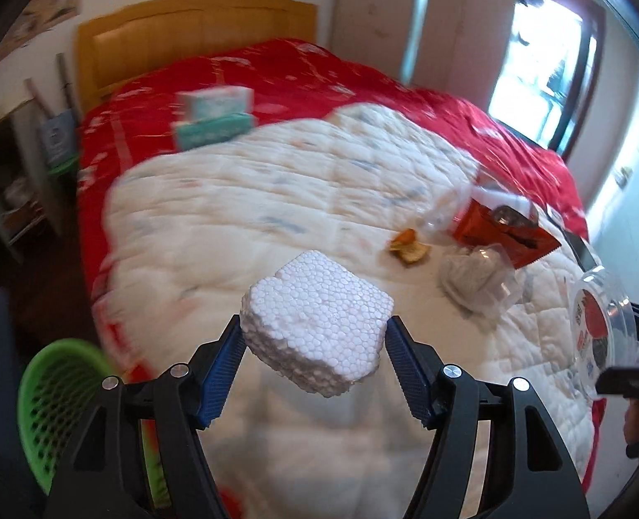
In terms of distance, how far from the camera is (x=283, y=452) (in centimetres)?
12.1

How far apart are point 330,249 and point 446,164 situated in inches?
16.07

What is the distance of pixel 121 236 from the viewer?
25.2cm

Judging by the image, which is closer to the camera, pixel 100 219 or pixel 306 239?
pixel 306 239

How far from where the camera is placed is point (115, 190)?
1.022 feet

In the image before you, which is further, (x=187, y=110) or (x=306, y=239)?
(x=187, y=110)

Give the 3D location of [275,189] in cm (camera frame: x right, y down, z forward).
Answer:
(-5.5, -8.7, 31.1)

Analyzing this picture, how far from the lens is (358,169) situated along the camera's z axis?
0.384 metres

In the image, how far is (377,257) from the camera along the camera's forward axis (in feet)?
0.851

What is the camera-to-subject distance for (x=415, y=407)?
2.86 inches

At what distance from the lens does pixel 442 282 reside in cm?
24.4

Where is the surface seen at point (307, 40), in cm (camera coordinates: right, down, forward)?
(-8.8, -175.1, 149.6)

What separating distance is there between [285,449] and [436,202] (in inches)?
14.11

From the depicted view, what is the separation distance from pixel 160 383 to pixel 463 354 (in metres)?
0.215

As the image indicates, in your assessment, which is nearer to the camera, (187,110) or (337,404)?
(337,404)

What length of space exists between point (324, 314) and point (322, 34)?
249.0 cm

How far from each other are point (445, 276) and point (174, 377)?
0.799 ft

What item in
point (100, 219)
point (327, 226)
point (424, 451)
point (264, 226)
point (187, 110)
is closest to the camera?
point (424, 451)

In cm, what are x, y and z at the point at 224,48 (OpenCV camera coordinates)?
(-61.3, -135.8, 114.2)

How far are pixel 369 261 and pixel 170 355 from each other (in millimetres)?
199

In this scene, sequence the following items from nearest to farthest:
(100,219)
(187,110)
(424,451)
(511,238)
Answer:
1. (424,451)
2. (511,238)
3. (100,219)
4. (187,110)

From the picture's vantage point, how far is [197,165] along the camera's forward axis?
32.6cm

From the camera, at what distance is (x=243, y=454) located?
119 mm
